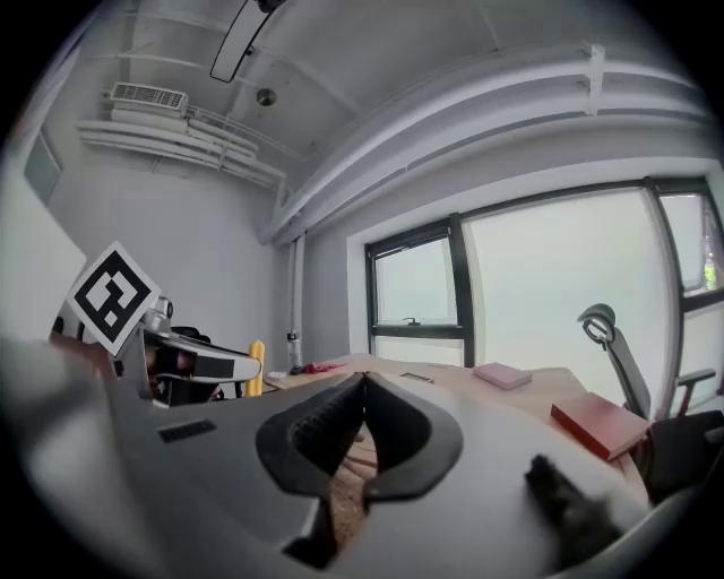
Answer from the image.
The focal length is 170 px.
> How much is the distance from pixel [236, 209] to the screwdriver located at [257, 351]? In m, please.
2.40
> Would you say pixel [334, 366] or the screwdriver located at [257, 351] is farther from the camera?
pixel [334, 366]
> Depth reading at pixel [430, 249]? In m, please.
1.40
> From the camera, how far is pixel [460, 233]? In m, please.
1.15
